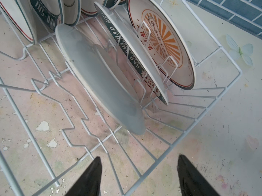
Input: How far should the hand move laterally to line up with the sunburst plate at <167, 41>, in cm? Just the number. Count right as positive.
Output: +4.5
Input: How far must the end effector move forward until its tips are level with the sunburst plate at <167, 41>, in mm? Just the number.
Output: 131
